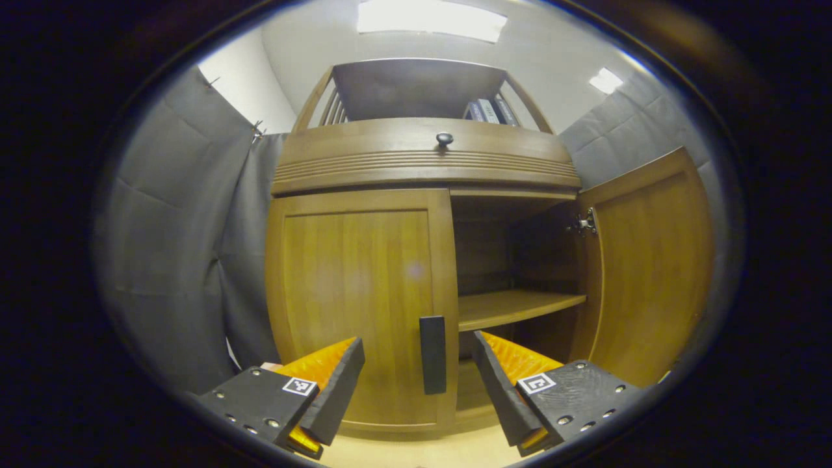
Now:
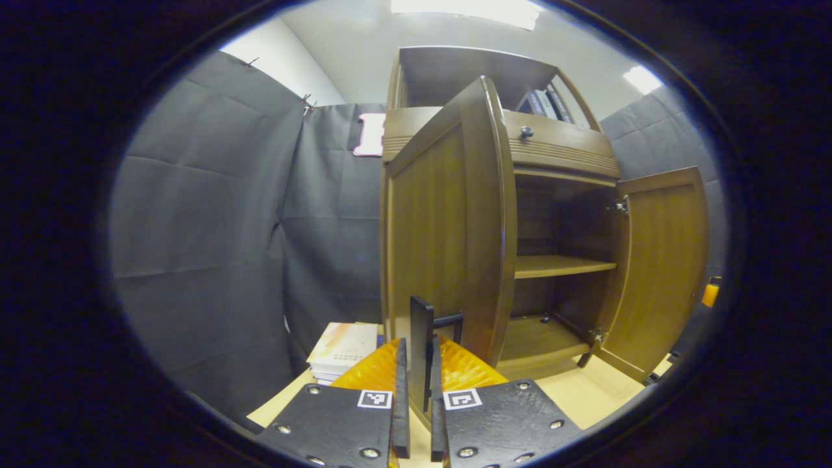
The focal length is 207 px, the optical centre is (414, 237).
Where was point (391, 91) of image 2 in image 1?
[306, 112]
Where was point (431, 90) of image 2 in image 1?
[367, 110]
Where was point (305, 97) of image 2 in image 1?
[257, 124]
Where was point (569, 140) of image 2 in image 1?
[511, 147]
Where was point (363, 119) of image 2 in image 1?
hidden
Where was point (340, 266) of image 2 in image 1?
hidden
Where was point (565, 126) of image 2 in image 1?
[505, 131]
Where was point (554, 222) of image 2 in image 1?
[507, 252]
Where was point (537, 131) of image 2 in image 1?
[464, 139]
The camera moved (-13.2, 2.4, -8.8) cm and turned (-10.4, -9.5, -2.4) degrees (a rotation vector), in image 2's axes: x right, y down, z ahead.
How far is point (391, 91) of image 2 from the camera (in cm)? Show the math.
In image 1: (306, 112)
Lens distortion: too large to triangulate
Depth ≈ 42.7 cm
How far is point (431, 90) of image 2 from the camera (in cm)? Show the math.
In image 1: (367, 110)
Lens distortion: too large to triangulate
Depth ≈ 75.2 cm
